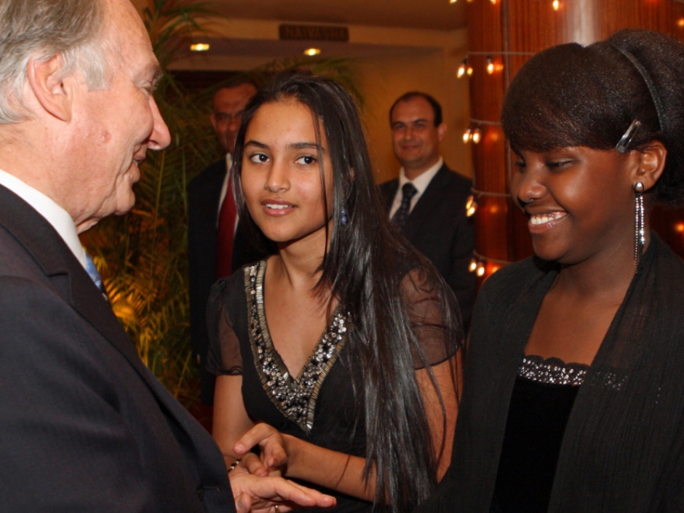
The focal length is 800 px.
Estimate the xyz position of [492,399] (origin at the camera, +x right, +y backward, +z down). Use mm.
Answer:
(297, -1598, 283)

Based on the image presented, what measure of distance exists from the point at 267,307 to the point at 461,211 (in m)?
2.36

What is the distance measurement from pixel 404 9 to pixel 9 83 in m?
7.97

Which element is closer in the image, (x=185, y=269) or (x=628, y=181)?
(x=628, y=181)

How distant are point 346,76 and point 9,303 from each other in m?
4.39

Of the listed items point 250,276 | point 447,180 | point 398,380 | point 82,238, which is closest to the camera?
point 398,380

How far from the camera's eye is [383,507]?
1822 mm

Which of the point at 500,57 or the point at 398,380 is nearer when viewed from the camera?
the point at 398,380

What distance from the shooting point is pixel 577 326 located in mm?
1580

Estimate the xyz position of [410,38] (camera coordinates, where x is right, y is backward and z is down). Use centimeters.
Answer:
(79, -943, -254)

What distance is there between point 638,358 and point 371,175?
83 cm

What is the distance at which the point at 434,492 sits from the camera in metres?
1.67

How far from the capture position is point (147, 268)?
4665mm

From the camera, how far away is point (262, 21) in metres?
7.88

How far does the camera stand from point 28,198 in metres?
1.02

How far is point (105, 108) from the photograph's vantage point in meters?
1.12

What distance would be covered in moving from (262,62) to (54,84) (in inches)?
351

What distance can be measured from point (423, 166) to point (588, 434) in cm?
334

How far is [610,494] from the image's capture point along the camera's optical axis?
1.39 meters

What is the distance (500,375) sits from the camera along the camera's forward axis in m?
1.61

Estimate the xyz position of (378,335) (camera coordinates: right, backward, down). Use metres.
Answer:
(0.08, -1.85, 0.18)

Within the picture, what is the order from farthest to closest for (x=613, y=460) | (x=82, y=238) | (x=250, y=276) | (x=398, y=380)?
(x=82, y=238) → (x=250, y=276) → (x=398, y=380) → (x=613, y=460)

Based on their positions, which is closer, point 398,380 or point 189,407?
point 398,380
